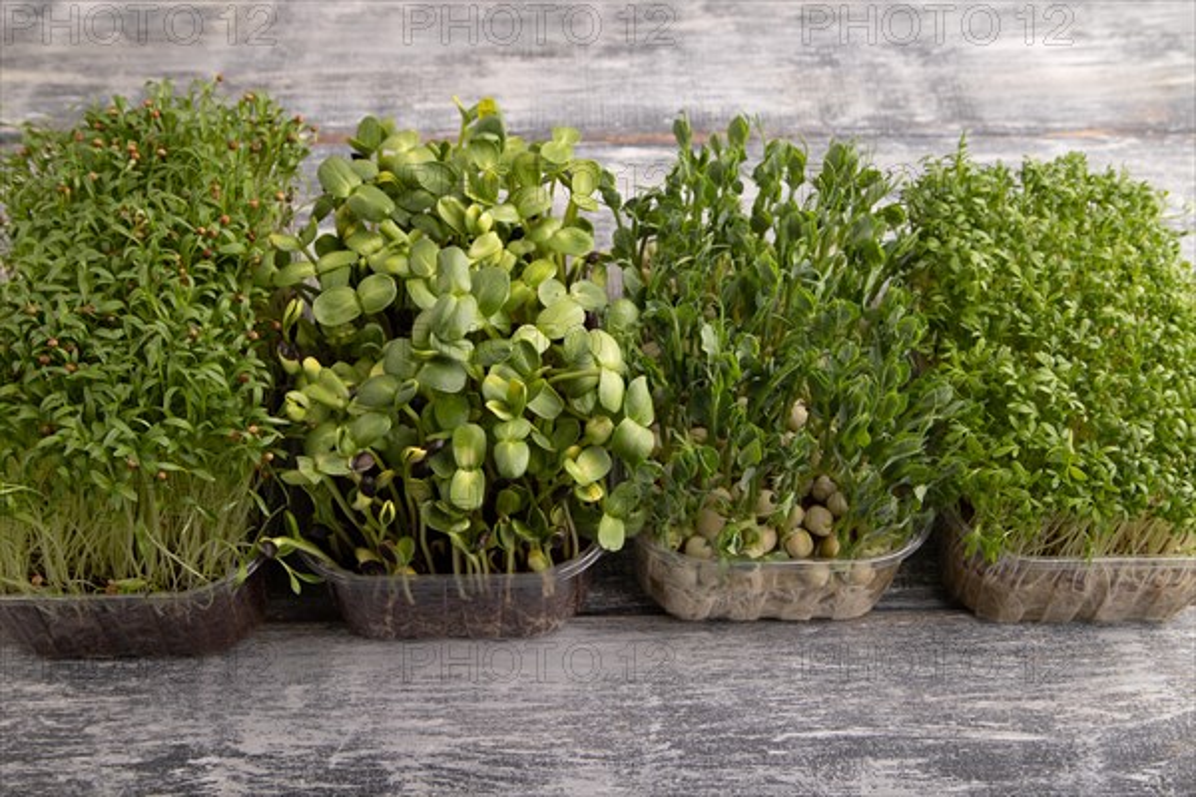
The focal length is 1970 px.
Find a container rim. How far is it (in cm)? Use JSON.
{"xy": [455, 578], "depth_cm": 72.2}
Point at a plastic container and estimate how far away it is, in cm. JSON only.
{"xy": [459, 600], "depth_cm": 73.3}
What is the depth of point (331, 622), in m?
0.767
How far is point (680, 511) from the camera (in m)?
0.718
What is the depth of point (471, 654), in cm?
75.1
